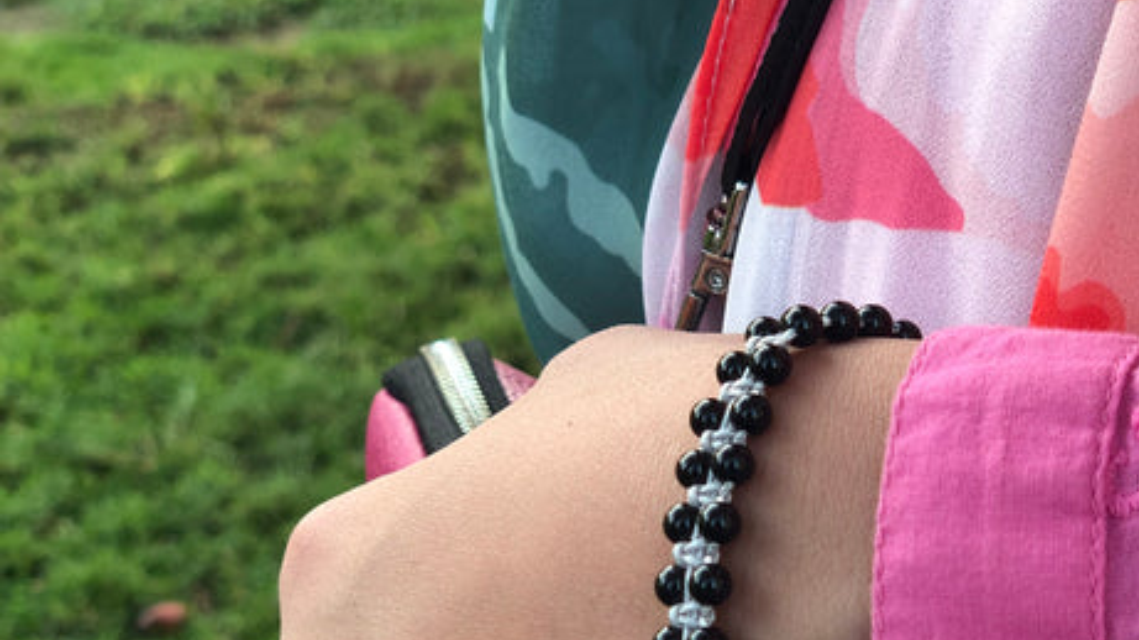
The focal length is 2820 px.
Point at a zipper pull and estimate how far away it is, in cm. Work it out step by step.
Position in the image: (715, 255)
Edge pixels: (688, 329), (739, 184)
Apparent size = √((739 − 688)² + (329 − 184)²) = 154 px
True size ≈ 2.0 cm
Distance = focal length × true size ÷ apparent size = 2820 × 2.0 ÷ 154 = 36.6 cm
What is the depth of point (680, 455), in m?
0.323
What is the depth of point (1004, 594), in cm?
29.6
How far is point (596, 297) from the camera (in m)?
0.436
